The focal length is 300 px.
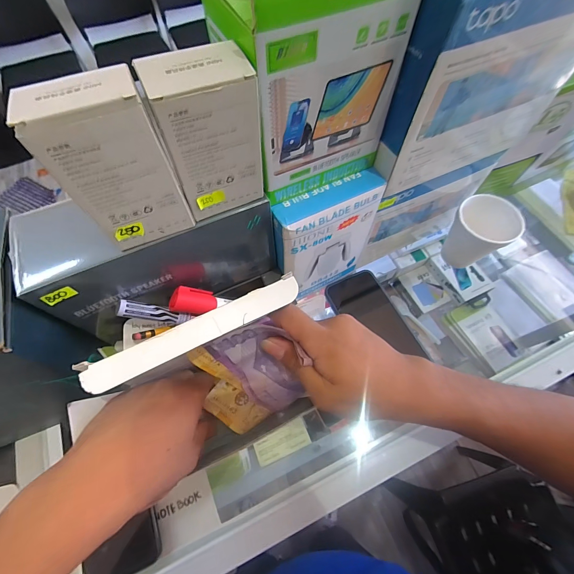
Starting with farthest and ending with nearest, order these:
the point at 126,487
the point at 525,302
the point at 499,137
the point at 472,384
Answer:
the point at 525,302 > the point at 499,137 > the point at 472,384 > the point at 126,487

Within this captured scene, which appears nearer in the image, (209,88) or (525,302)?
(209,88)

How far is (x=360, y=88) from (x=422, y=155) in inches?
3.70

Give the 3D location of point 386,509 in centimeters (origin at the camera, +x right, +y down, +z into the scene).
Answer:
(38.5, 86.0, 114.8)

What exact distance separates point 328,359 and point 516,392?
17.7 cm

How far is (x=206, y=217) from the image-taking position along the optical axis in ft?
0.791

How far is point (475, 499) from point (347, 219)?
977 mm

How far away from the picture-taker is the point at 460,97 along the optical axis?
0.744 ft

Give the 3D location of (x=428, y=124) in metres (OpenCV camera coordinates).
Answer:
(0.113, -0.130, 0.237)

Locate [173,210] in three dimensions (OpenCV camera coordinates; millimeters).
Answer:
(-83, -56, 218)

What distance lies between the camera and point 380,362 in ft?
0.797

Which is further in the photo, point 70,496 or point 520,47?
point 520,47

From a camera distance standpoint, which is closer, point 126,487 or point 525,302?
point 126,487

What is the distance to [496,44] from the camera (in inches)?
7.82

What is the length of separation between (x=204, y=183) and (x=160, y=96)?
6.4cm

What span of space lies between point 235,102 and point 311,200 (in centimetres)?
11.9

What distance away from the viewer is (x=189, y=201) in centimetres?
21.8

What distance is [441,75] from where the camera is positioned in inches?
7.92

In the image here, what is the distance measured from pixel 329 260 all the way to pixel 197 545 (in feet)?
1.111

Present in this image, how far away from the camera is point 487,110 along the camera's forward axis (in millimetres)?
251

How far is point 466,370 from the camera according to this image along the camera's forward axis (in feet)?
2.160

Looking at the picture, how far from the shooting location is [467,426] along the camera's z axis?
24.5 cm

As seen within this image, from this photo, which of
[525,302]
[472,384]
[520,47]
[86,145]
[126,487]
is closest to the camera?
[86,145]
